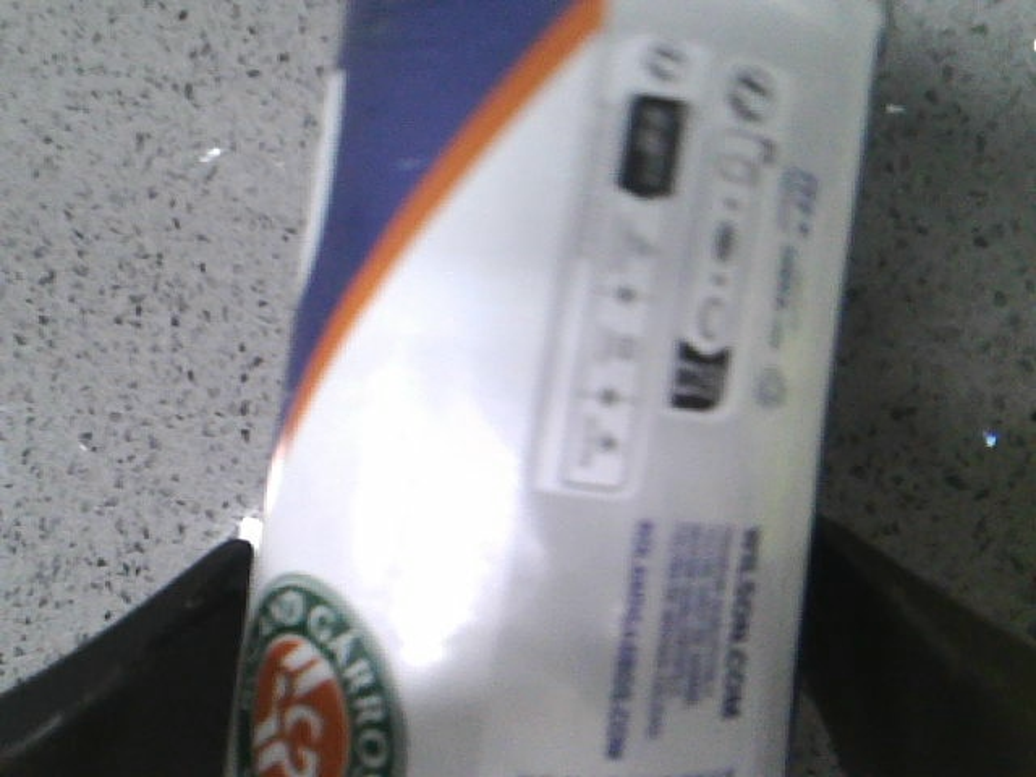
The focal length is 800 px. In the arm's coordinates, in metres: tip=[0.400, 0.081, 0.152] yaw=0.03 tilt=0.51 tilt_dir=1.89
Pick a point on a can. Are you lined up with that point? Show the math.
Can: pixel (568, 403)
Spot straight below the gripper: (533, 588)
Offset right in the picture: about 0.011 m
Offset up in the picture: about 0.023 m
Picture right, in the arm's axes = (cos(yaw), sin(yaw)) = (cos(0.03), sin(0.03)) = (1.000, 0.030)
Picture up, in the arm's axes = (-sin(yaw), cos(yaw)) = (-0.030, 1.000)
Move = offset right * picture right + offset up * picture up = 0.011 * (1.000, 0.030) + 0.023 * (-0.030, 1.000) = (0.010, 0.023) m
Target = tip + move = (0.400, 0.081) + (0.010, 0.023) = (0.410, 0.104) m
Distance to move = sqrt(0.010^2 + 0.023^2) = 0.025 m
Lined up (within 0.02 m)? 0.025 >= 0.02, so no
